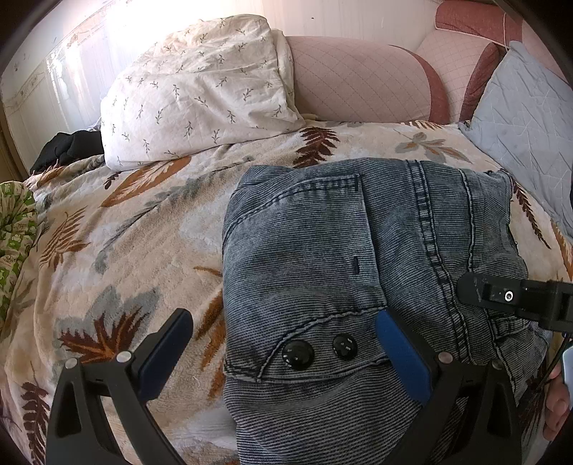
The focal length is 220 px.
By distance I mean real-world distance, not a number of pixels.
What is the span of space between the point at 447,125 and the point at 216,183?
0.586 meters

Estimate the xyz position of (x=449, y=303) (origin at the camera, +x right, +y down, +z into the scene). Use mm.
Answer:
(87, 31, 88)

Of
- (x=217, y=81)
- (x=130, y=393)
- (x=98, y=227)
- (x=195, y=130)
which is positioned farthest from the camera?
(x=195, y=130)

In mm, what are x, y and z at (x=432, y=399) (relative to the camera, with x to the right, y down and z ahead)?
(44, 45, 41)

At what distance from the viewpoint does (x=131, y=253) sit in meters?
0.185

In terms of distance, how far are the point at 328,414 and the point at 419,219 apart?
0.379 ft

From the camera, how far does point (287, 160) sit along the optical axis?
0.255 m

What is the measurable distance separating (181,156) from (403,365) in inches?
14.69

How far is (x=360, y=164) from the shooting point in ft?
0.430

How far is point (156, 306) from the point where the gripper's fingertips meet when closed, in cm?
10.1

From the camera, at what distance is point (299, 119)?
0.315m

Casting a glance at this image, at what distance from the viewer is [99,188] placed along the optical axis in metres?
0.296

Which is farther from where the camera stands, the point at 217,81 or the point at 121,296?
the point at 217,81

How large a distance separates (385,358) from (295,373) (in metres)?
0.042

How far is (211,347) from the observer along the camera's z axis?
127 mm

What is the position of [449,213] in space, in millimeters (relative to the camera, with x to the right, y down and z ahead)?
(106, -21, 109)

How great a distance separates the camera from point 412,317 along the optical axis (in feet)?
0.307

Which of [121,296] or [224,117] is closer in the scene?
[121,296]

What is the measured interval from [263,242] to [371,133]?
32.6 cm

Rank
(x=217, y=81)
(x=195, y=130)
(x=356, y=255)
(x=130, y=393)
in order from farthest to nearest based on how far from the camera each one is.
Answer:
(x=195, y=130)
(x=217, y=81)
(x=356, y=255)
(x=130, y=393)

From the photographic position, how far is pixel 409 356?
0.066 metres

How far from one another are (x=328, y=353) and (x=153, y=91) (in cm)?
41.0

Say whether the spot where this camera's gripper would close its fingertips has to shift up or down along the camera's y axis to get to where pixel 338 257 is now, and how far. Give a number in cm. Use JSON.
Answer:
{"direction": "up", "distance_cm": 2.8}

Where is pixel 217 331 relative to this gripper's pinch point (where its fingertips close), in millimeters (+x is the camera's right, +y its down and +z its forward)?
(-43, 23, 4)

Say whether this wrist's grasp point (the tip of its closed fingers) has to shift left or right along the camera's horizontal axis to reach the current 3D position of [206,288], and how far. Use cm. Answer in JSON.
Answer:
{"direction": "left", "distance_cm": 5.7}

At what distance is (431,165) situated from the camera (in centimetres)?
11.8

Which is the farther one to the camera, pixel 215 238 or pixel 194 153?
pixel 194 153
